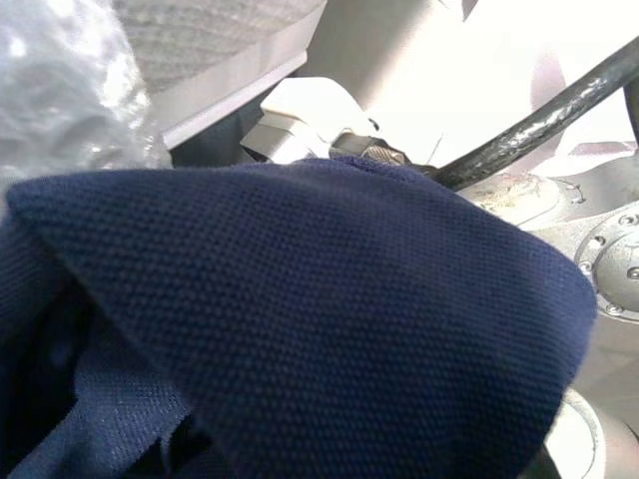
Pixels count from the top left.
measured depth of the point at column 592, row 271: 163 mm
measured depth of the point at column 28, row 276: 64 mm
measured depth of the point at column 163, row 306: 60 mm
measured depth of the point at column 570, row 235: 160 mm
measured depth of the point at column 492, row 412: 62 mm
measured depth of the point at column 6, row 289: 65 mm
